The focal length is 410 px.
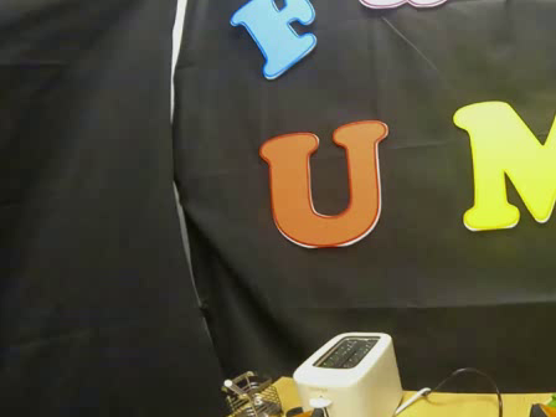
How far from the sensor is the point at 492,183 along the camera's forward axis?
0.67m

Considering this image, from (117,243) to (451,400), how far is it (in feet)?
2.68

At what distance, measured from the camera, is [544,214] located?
2.012 ft

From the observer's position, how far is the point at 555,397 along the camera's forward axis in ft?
1.51

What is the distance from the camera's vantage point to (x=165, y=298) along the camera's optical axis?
3.100 feet

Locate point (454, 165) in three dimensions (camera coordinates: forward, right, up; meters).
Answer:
(0.708, 0.335, 0.100)

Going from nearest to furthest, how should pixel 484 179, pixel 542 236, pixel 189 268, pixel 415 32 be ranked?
pixel 542 236 → pixel 484 179 → pixel 415 32 → pixel 189 268

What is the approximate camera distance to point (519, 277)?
62.8 centimetres

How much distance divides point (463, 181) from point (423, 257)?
18.9 centimetres

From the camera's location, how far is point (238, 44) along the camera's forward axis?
0.99m

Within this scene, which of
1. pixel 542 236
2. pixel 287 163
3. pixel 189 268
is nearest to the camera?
pixel 542 236

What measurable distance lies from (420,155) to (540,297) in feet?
1.31

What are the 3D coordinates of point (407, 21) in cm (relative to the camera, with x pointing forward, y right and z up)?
(75.6, 24.0, 47.4)

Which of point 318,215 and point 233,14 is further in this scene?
point 233,14

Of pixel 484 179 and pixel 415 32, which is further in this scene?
pixel 415 32

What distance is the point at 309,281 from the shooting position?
2.856 ft

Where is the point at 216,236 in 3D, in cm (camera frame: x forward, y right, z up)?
(100.5, -15.9, -7.5)

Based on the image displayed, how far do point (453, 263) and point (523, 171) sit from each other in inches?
9.75

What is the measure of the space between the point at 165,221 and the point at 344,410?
670mm

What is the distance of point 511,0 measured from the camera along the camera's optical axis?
2.071ft

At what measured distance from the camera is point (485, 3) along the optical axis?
2.174 feet

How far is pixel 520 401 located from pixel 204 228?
84.9cm

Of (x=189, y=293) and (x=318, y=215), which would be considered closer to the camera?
(x=318, y=215)
